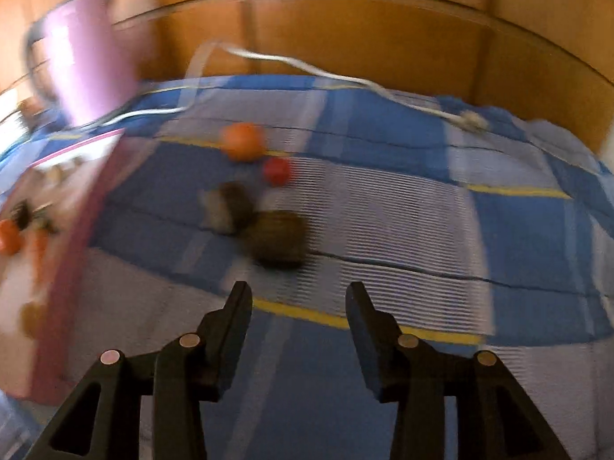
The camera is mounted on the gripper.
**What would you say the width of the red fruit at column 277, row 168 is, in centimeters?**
Roughly 2.5 centimeters.

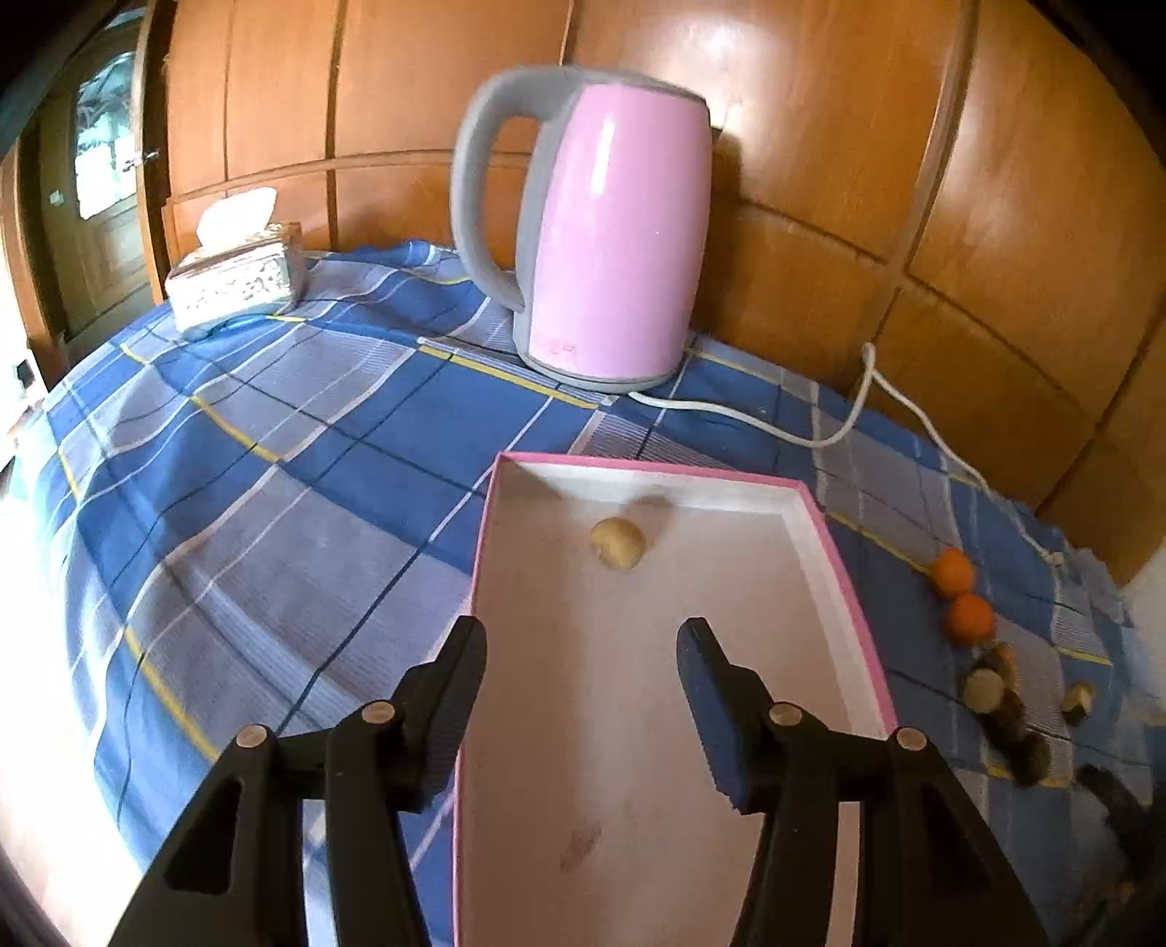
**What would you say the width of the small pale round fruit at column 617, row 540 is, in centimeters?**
Roughly 2.9 centimeters.

